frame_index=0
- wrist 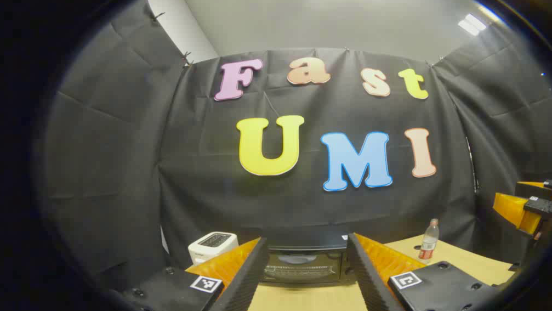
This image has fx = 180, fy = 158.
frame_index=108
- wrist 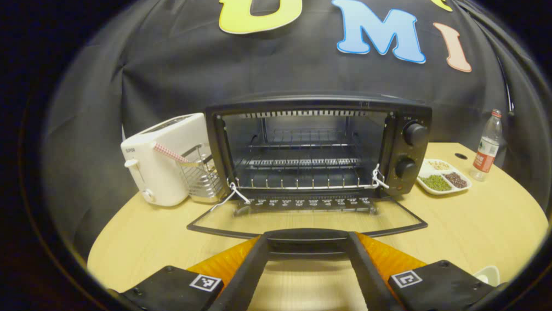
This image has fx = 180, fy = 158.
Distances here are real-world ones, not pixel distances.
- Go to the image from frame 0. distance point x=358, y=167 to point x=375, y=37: 2213 millimeters
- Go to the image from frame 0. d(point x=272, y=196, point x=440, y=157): 1038 millimeters
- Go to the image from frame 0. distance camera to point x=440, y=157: 708 millimeters
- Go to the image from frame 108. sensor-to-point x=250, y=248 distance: 119 millimeters
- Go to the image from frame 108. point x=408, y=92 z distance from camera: 453 millimeters
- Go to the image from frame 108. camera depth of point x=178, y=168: 317 millimeters
